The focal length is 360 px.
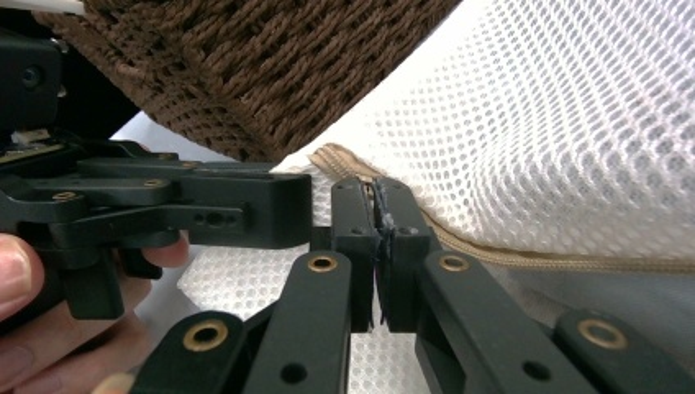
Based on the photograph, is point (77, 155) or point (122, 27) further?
point (122, 27)

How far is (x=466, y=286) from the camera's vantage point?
2.55 inches

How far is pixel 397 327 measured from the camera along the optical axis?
0.262ft

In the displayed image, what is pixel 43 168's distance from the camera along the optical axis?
0.424 ft

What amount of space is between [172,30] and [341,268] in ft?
0.411

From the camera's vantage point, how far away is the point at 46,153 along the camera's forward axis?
0.135 meters

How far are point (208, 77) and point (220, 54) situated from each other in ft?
0.037

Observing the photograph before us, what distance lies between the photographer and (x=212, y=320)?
2.25 inches

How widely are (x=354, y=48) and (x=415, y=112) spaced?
0.094 metres

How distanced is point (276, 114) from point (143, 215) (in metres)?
0.093

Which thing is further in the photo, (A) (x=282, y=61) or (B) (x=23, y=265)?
(A) (x=282, y=61)

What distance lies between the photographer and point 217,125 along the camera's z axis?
0.709 feet

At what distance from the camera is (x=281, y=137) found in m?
0.187

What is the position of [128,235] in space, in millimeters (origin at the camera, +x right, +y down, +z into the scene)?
(-65, 12, 105)

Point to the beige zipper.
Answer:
(525,260)

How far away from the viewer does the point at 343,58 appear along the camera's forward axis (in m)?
0.196

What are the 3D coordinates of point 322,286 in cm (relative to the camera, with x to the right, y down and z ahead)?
(-0.4, 1.6, 6.4)

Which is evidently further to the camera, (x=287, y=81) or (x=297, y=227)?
(x=287, y=81)
